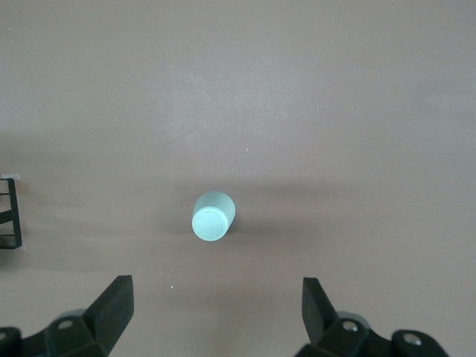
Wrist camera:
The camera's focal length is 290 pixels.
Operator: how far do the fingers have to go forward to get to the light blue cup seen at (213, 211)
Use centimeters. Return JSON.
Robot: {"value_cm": 27.4}
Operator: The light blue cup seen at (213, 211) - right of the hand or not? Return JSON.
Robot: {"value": false}
